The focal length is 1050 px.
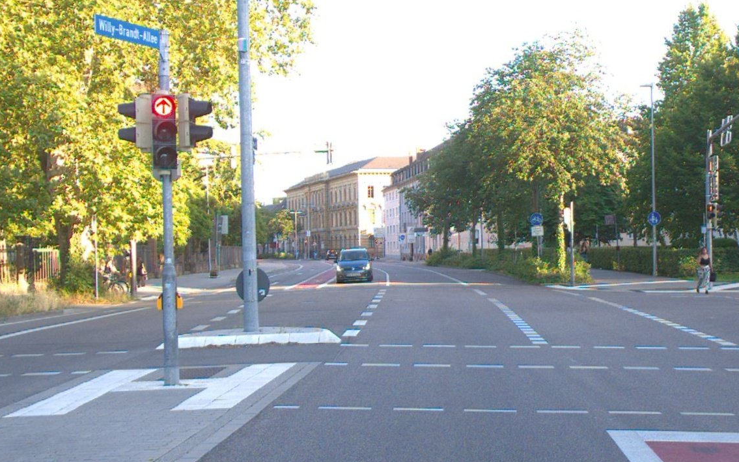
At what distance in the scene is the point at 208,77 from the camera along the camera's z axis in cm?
4648

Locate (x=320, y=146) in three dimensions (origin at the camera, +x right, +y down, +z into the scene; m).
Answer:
(-2.00, -3.33, 44.03)

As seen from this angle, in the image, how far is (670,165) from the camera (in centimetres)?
4748

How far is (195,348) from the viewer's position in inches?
692

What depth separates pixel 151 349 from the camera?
710 inches

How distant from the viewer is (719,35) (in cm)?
5520

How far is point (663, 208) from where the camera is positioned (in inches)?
2151

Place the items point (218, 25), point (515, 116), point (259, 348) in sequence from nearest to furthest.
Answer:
point (259, 348), point (218, 25), point (515, 116)

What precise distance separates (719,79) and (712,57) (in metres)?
2.19

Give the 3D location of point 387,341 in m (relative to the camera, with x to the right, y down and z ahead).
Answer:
(0.30, 1.78, 17.77)

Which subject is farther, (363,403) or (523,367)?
(523,367)

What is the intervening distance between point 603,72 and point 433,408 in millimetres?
38630

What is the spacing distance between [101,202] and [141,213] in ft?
4.96

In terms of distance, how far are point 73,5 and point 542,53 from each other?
1075 inches

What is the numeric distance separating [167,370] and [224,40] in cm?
2780

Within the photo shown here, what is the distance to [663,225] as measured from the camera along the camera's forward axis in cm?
5505

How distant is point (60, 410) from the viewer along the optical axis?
1057cm

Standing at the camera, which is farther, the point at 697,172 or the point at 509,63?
the point at 509,63

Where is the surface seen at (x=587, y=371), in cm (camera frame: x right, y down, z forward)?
(279, 171, 1324)

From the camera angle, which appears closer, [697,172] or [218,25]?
[218,25]

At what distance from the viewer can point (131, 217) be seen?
40.4 metres

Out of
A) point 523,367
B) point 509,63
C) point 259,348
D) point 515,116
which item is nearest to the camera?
point 523,367

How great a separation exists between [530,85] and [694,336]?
83.3 feet
